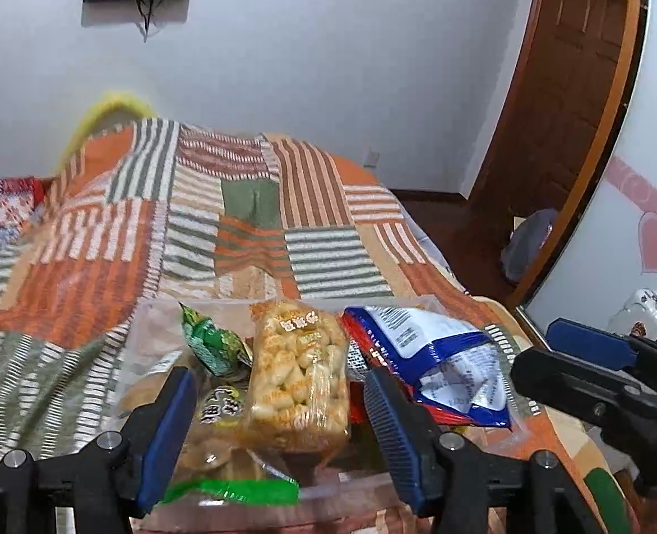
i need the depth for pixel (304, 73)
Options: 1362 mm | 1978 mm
1362 mm
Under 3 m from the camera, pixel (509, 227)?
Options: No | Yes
Yes
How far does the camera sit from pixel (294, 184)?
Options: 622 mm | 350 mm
622 mm
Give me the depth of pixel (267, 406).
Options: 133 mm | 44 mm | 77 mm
133 mm
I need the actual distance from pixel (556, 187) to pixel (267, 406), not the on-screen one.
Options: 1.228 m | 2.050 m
2.050 m
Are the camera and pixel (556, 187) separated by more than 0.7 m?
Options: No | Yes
Yes
